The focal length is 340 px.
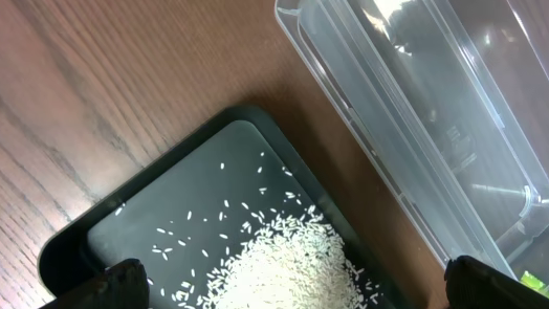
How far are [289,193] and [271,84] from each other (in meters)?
0.09

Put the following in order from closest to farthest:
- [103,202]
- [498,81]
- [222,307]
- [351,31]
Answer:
[351,31], [103,202], [222,307], [498,81]

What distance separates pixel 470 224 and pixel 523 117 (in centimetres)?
19.1

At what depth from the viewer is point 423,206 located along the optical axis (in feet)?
0.99

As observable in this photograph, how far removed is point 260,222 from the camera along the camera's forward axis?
11.50 inches

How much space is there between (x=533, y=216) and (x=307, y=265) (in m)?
0.24

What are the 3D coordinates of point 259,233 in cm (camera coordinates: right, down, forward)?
(-1.2, 6.7, 29.2)

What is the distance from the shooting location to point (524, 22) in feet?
1.07

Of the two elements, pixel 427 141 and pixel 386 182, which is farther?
pixel 386 182

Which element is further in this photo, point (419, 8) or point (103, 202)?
point (419, 8)

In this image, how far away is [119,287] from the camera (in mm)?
84

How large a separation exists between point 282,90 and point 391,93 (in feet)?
0.37

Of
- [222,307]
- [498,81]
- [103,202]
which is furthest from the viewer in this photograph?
[498,81]

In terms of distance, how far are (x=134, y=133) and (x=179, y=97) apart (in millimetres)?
45

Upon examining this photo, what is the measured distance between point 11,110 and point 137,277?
0.24 m

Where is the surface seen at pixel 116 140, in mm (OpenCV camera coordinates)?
(-123, -11, 274)

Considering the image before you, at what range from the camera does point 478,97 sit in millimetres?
316

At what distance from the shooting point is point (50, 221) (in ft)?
0.89

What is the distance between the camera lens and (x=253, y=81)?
28.7 centimetres

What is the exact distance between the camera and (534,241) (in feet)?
1.09

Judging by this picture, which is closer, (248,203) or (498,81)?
(248,203)

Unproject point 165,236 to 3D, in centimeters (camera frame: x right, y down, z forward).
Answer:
(-8.9, 6.7, 28.2)

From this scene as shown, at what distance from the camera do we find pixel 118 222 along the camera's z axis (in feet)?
0.91
